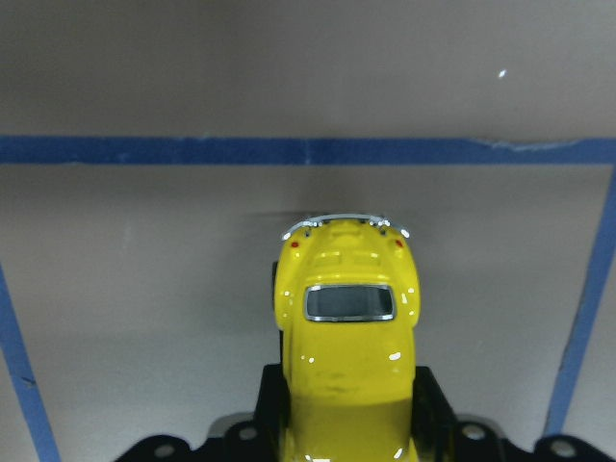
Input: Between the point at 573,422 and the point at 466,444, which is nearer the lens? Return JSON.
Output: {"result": "point at 466,444"}
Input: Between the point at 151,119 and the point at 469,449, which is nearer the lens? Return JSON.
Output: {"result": "point at 469,449"}
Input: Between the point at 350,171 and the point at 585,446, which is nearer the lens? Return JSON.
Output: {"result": "point at 585,446"}
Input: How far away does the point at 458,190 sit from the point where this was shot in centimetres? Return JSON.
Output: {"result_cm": 17.2}
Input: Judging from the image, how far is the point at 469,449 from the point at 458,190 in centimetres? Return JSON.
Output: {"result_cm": 9.7}
